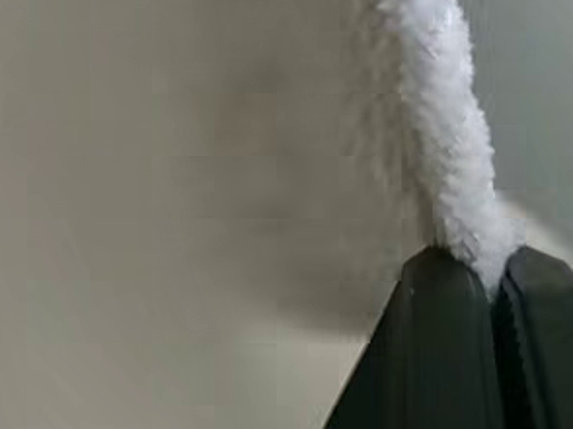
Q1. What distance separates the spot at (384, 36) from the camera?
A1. Approx. 7.3 centimetres.

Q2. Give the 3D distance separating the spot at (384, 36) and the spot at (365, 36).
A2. Approx. 0.5 centimetres.

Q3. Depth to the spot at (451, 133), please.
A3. Approx. 7.8 centimetres.

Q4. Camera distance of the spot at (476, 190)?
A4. Approx. 8.2 centimetres.

